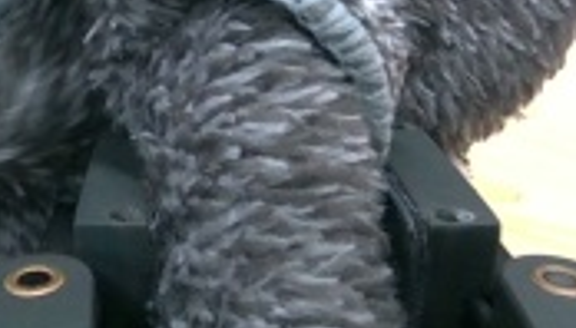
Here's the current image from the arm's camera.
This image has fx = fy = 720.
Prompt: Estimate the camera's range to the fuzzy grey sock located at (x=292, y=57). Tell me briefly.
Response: 0.077 metres or so.

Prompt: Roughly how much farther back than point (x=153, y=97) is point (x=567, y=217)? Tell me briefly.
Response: 0.237 metres, approximately.

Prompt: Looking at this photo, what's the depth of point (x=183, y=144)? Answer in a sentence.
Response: It's roughly 0.077 metres from the lens.

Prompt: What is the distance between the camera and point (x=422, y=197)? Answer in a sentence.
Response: It's about 0.079 metres away.

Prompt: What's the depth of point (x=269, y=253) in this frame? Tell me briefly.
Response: Approximately 0.072 metres.

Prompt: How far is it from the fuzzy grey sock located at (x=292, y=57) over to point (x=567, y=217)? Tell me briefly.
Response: About 0.268 metres apart.

